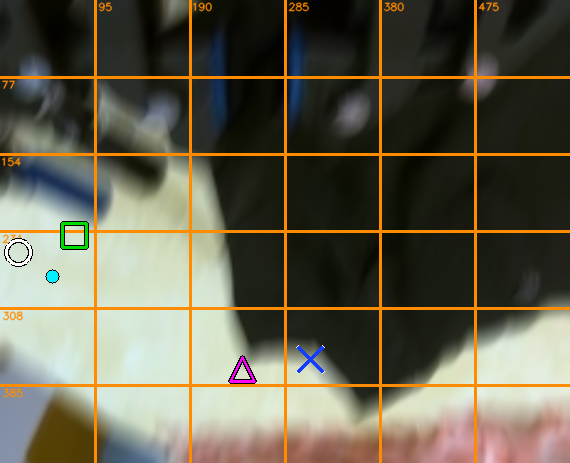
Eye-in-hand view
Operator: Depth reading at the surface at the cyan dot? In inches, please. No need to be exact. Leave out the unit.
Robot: 13
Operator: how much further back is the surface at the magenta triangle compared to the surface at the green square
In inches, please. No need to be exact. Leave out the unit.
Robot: 3
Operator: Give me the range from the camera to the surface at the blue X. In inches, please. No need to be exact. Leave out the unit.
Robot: 13
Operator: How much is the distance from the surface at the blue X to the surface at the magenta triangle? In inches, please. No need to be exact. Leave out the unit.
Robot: 3
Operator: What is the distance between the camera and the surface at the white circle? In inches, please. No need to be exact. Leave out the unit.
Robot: 12
